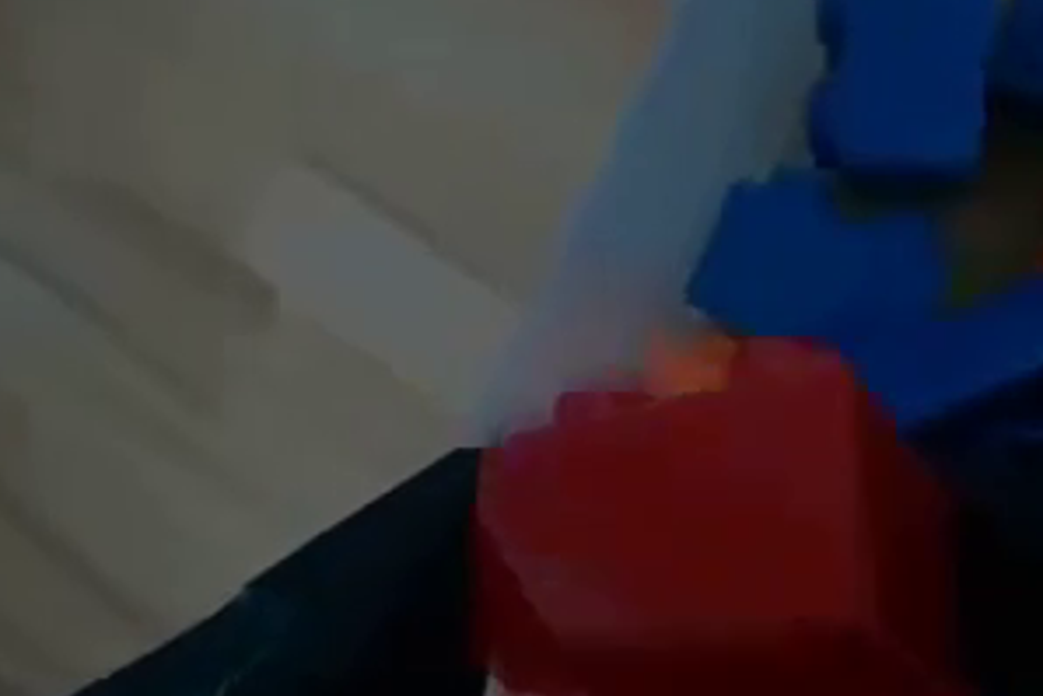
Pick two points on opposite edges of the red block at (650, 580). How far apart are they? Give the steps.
Actual span ≈ 4.2 cm
Opposite edges: (473, 631), (944, 497)
Span in pixels = √((944 − 473)² + (631 − 497)²) = 490 px
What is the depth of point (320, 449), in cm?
20.6
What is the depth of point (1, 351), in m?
0.22
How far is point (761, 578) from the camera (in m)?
0.08
